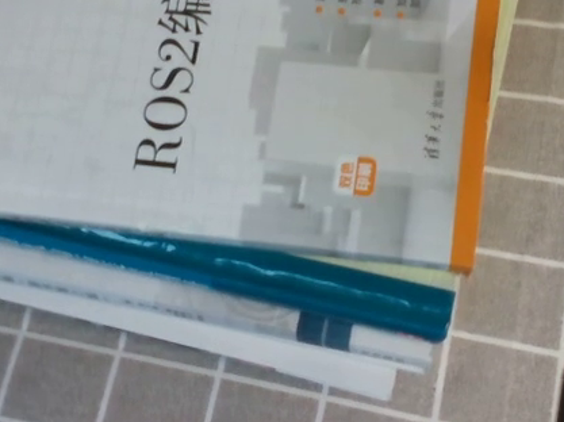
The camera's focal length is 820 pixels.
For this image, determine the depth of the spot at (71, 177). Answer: around 308 mm
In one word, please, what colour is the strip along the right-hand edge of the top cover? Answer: Orange.
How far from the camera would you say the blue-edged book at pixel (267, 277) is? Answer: around 301 mm
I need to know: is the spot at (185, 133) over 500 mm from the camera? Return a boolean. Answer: false
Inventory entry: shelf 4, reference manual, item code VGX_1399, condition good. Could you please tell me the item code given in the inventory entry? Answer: The item code is VGX_1399.
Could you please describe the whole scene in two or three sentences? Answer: A stack of books lies on a grey surface patterned with pale grid lines. The top book has a light cover with 'ROS2' and Chinese characters printed on it, and a glossy teal spine shows beneath it.
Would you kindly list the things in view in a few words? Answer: Stacked books and a checked surface.
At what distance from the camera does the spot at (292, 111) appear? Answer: around 301 mm
